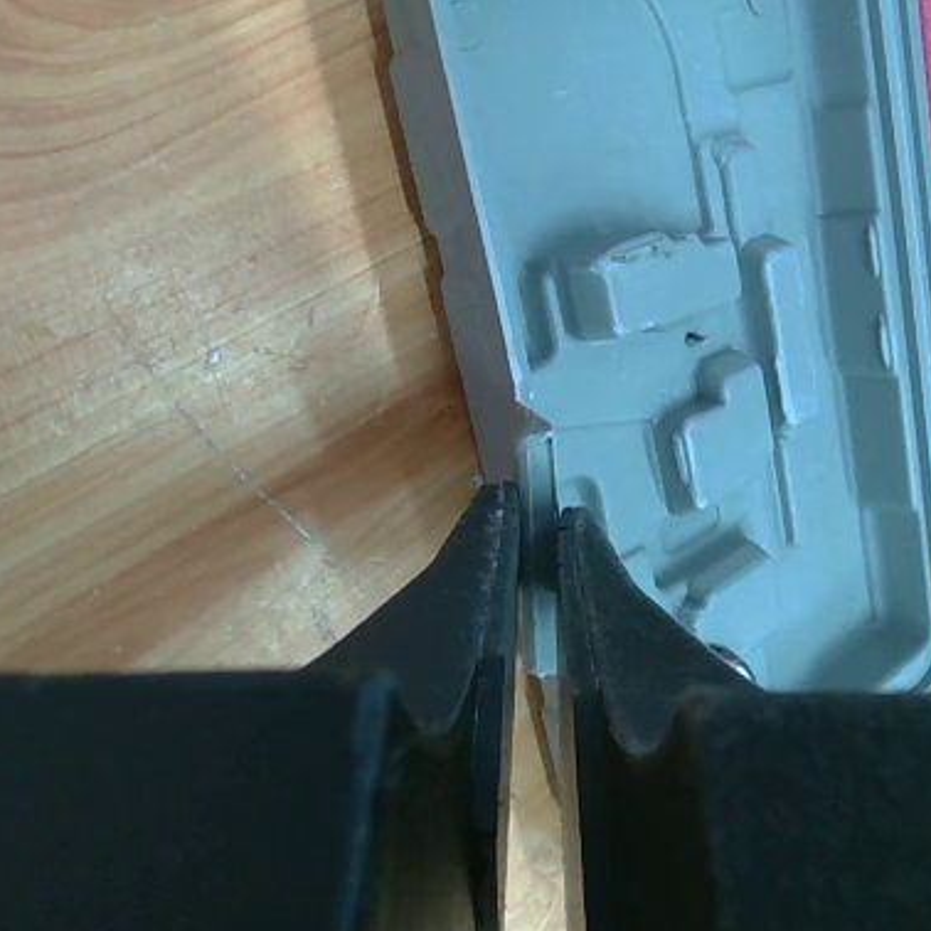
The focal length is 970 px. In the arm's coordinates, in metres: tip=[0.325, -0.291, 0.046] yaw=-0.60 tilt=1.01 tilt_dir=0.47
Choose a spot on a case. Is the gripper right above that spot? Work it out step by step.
Case: pixel (693, 217)
Going straight down, the gripper lands at: (420, 490)
Gap right in the picture ≈ 0.061 m
Gap up in the picture ≈ 0.056 m
Picture right, in the arm's axes = (cos(yaw), sin(yaw)) = (cos(-0.60), sin(-0.60)) = (0.825, -0.565)
Picture up, in the arm's axes = (-sin(yaw), cos(yaw)) = (0.565, 0.825)
Move = gap right × picture right + gap up × picture up = 0.061 × (0.825, -0.565) + 0.056 × (0.565, 0.825) = (0.082, 0.012) m
New position = tip + move = (0.325, -0.291) + (0.082, 0.012) = (0.407, -0.279) m
Length of the move = √(0.082² + 0.012²) = 0.083 m
Lined up (within 0.02 m)? 0.083 ≥ 0.02, so no
